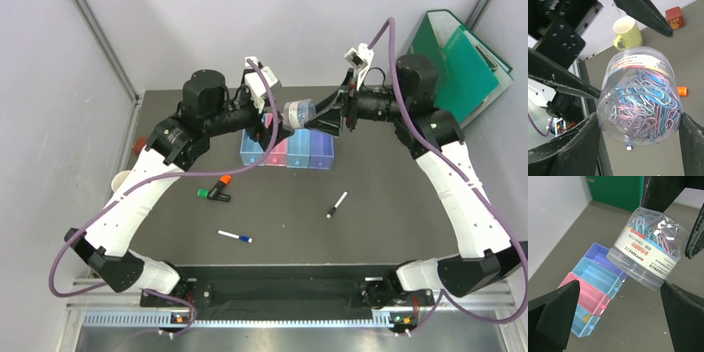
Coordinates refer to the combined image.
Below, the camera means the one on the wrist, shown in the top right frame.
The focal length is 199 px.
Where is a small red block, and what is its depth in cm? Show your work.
Location: (675, 16)
Edge pixels: (671, 8), (678, 28)
Span in the image = √((678 - 671)² + (28 - 8)²) = 21 px
True span ≈ 7.7 cm
Depth = focal length × true span / span in the image = 199 × 7.7 / 21 = 73.0 cm
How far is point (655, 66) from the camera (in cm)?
14.0
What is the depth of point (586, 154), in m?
0.10
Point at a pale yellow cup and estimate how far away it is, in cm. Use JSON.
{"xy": [627, 31], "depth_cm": 66.2}
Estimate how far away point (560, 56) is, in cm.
19.7
